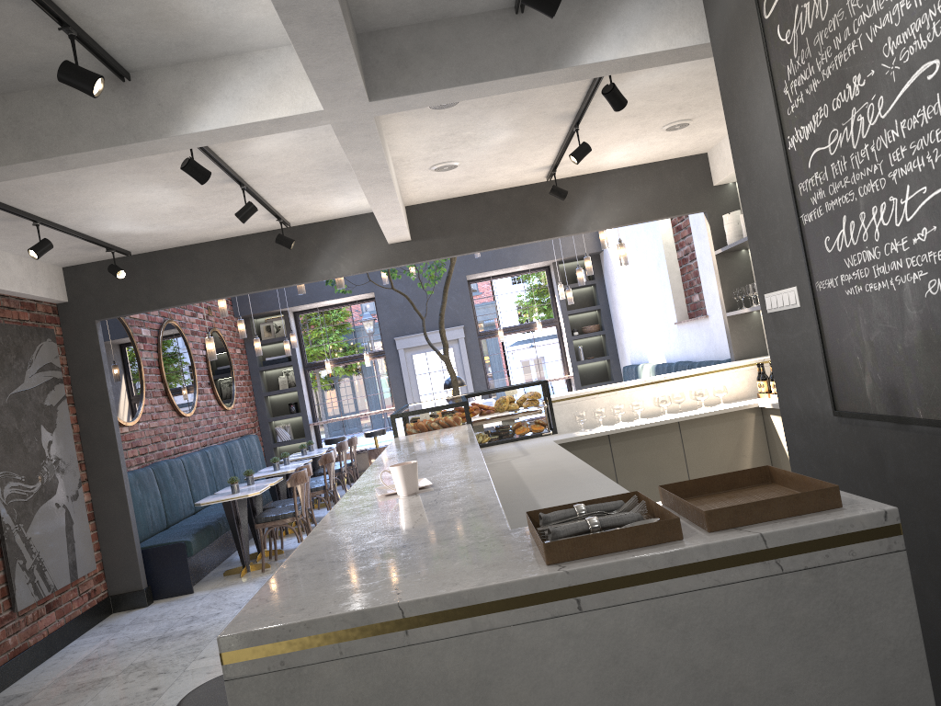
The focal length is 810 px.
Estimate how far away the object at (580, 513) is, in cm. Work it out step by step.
Opposite edges: (539, 519), (623, 501)
True size: about 17.0 cm
Size in pixels = sqrt((623 - 539)^2 + (519 - 501)^2) = 86 px
Depth = focal length * true size / size in pixels = 810 * 17.0 / 86 = 160.1 cm
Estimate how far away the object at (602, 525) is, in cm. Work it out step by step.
Opposite edges: (546, 534), (644, 514)
True size: about 18.3 cm
Size in pixels = sqrt((644 - 546)^2 + (534 - 514)^2) = 100 px
Depth = focal length * true size / size in pixels = 810 * 18.3 / 100 = 148.2 cm
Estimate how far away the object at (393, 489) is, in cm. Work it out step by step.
Opposite edges: (382, 470), (430, 486)
True size: about 16.2 cm
Size in pixels = sqrt((430 - 382)^2 + (486 - 470)^2) = 51 px
Depth = focal length * true size / size in pixels = 810 * 16.2 / 51 = 257.3 cm
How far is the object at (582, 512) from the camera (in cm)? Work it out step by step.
Opposite edges: (538, 518), (638, 500)
True size: about 19.5 cm
Size in pixels = sqrt((638 - 538)^2 + (518 - 500)^2) = 102 px
Depth = focal length * true size / size in pixels = 810 * 19.5 / 102 = 154.9 cm
